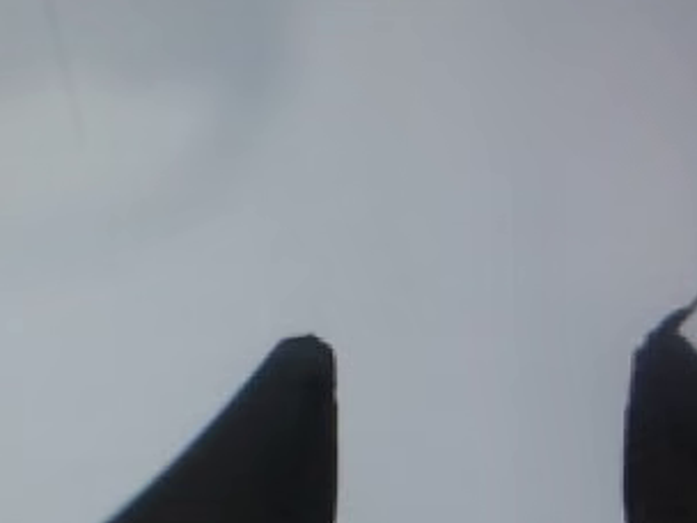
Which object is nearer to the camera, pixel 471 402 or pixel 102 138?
pixel 102 138

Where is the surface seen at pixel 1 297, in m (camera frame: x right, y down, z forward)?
(-0.078, 0.007, 0.268)

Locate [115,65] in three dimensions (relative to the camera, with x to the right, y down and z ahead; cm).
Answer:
(-5.1, -4.4, 25.3)

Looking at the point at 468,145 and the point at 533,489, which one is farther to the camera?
the point at 533,489

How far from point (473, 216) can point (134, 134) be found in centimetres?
8.0

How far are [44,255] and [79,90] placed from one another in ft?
0.13

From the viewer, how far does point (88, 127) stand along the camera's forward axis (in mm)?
257

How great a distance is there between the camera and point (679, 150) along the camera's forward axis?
262mm

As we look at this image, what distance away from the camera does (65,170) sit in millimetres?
260

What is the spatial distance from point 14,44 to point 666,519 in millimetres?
193

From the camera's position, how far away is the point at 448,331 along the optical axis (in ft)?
0.90

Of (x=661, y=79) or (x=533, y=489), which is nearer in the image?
(x=661, y=79)

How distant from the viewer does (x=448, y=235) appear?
10.50 inches

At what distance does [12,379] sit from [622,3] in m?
0.16

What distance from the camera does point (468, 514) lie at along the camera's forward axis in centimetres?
28.7

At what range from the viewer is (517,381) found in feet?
0.91

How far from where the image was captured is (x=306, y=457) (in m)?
0.10

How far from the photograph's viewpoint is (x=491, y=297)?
27.1 centimetres

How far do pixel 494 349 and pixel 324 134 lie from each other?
67 mm

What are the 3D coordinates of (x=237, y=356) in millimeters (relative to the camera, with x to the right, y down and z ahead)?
(-26, 22, 274)

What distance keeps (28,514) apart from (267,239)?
8.5 centimetres
